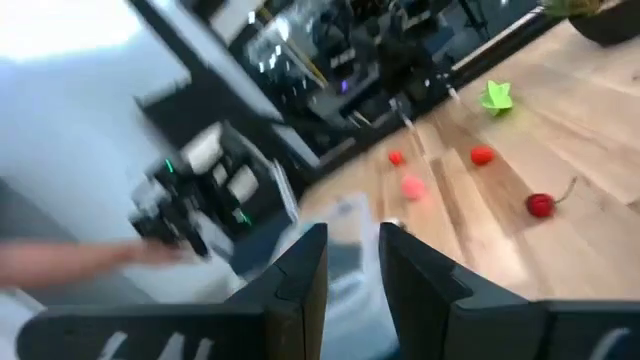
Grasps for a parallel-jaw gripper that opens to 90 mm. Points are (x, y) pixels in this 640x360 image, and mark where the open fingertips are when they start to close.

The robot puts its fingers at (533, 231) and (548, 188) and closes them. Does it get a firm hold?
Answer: Yes

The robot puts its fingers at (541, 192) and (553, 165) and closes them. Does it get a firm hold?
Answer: No

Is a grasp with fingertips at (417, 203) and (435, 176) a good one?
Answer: No

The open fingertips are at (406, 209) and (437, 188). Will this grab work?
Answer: No

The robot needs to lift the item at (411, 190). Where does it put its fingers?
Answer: [[401, 200], [430, 180]]

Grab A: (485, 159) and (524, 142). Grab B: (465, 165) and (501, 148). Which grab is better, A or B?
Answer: B

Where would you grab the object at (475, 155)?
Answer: [[464, 170], [500, 145]]

